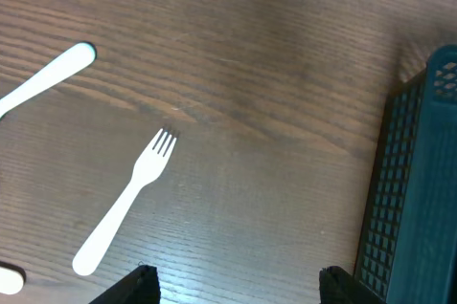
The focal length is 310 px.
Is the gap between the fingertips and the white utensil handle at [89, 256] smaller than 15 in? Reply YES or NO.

YES

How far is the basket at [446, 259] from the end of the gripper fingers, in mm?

It's 319 mm.

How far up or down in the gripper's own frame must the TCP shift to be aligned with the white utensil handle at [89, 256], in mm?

Go 134 mm down.

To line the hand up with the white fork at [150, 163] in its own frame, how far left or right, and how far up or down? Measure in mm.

Move the gripper 82 mm to the left and 54 mm down.

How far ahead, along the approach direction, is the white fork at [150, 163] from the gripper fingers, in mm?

The white fork at [150, 163]: 207 mm.

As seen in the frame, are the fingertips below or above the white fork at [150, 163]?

The fingertips appear below the white fork at [150, 163] in the frame.

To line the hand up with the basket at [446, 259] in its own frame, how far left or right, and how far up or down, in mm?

Aligning the claw with the basket at [446, 259] in gripper coordinates takes 220 mm to the right and 149 mm down.

